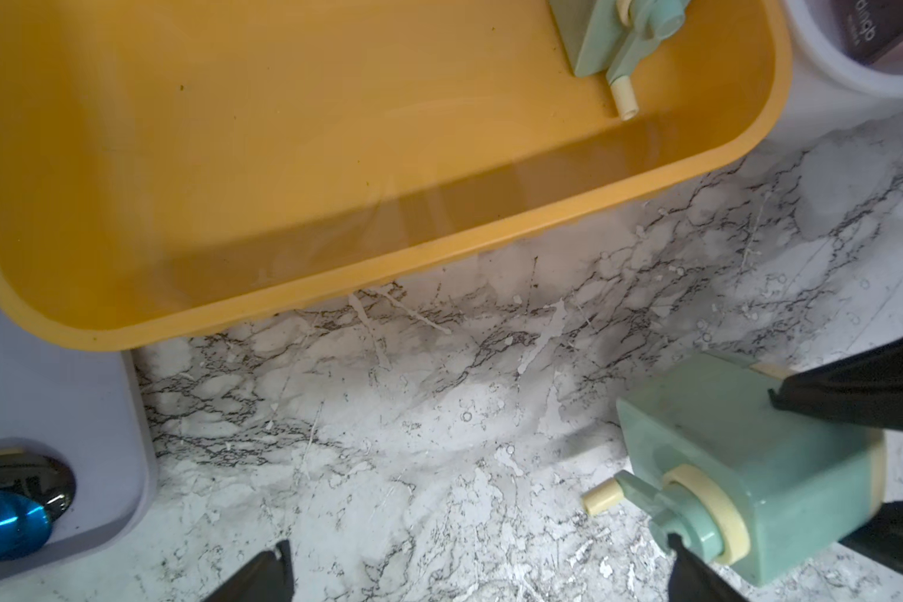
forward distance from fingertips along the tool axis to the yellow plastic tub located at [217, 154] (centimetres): 18.4
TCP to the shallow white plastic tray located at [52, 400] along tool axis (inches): 4.5
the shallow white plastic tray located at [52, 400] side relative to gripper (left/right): left
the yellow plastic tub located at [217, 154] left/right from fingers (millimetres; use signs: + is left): 143
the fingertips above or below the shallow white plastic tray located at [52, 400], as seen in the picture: below
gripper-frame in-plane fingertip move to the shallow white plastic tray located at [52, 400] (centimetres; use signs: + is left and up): [22.3, -3.2]
